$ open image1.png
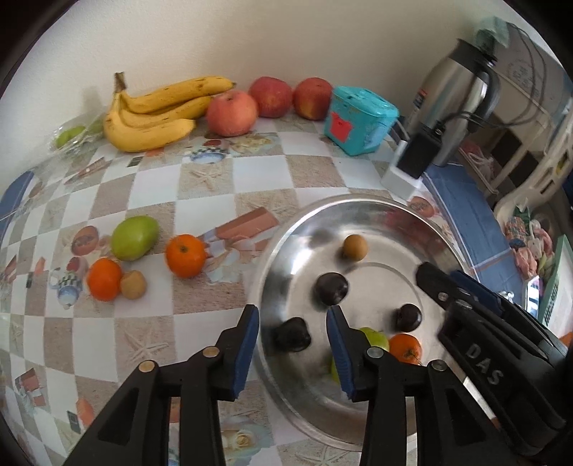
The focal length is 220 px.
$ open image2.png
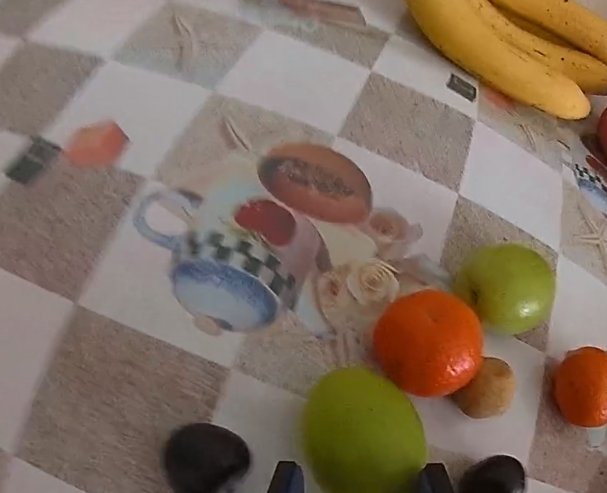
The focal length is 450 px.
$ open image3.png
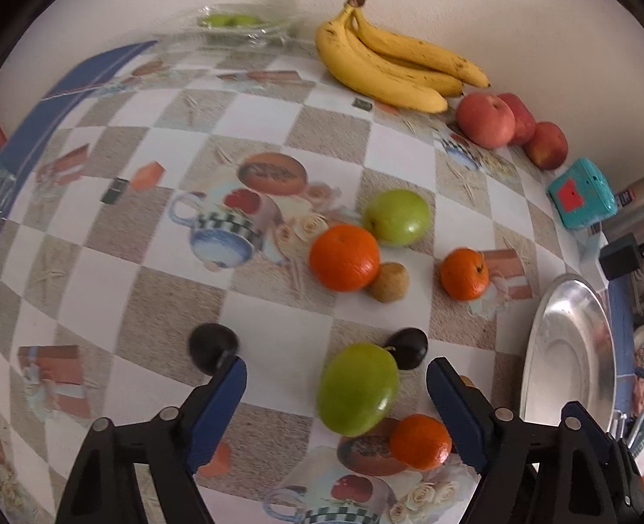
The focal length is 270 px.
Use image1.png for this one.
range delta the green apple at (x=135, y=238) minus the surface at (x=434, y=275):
37 mm
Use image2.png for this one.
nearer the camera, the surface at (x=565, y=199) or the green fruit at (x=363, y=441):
the green fruit at (x=363, y=441)
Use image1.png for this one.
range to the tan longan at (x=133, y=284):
152 mm
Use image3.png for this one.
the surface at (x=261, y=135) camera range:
203 mm
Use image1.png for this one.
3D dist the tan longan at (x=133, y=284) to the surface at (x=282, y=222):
155 mm
